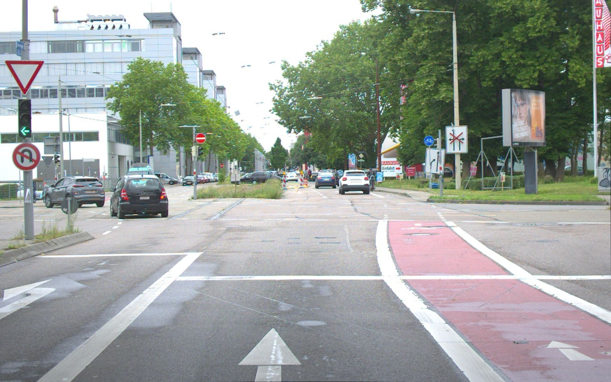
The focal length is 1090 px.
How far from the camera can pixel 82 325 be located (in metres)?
11.3

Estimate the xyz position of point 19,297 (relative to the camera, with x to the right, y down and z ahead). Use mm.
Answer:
(-3607, 1397, 13859)

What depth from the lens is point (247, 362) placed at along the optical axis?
9.03 meters

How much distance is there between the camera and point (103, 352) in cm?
956

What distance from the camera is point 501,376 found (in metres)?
8.43

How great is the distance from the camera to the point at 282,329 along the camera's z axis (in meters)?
10.9

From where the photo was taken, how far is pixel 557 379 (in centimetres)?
829

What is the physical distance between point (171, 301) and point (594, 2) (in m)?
70.1

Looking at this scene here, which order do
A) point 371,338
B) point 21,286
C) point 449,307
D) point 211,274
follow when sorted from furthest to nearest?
point 211,274, point 21,286, point 449,307, point 371,338

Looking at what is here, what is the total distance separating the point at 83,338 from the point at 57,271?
289 inches

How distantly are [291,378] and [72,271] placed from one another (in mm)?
9964

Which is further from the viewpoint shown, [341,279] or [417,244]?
[417,244]

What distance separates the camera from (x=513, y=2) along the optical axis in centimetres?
7895

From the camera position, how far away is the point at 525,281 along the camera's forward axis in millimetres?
15256

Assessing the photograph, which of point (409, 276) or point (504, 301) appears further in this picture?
point (409, 276)

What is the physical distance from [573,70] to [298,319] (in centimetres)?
7160

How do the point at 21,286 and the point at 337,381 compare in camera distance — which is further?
the point at 21,286

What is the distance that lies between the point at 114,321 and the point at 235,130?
5310 centimetres

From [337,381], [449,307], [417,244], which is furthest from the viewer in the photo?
[417,244]

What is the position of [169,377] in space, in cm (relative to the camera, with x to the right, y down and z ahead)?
(-103, 145, 840)

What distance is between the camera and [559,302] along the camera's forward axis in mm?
12884

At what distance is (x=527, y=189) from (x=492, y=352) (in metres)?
50.1

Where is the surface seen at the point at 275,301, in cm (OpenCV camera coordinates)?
(-33, 136, 1302)
